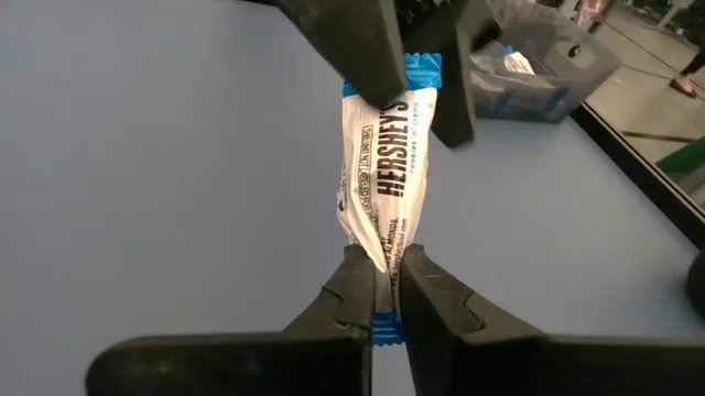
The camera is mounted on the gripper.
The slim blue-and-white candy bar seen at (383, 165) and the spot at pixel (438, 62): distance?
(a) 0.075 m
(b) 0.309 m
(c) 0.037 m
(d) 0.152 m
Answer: (c) 0.037 m
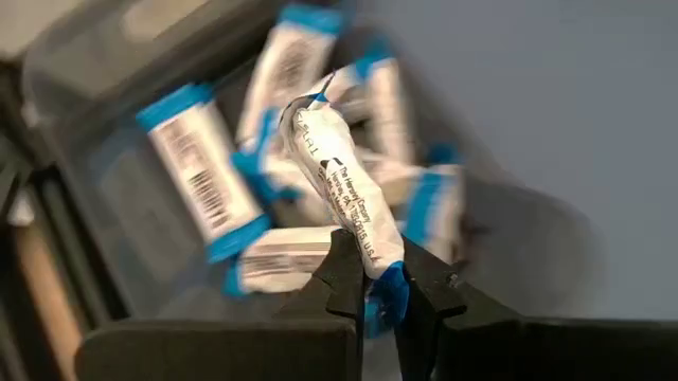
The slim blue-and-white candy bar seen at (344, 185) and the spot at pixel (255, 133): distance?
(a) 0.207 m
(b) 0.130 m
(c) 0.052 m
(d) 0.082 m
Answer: (d) 0.082 m
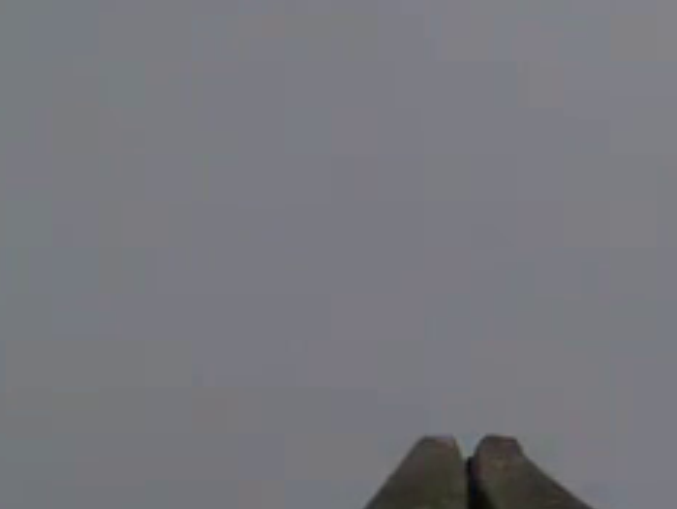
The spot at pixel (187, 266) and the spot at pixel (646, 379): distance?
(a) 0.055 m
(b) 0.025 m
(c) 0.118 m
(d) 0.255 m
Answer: (c) 0.118 m
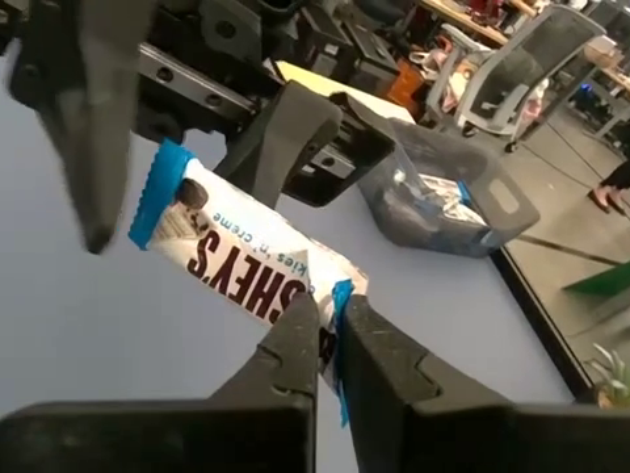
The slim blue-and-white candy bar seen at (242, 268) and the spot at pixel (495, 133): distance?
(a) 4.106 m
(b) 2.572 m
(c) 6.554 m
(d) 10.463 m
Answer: (b) 2.572 m
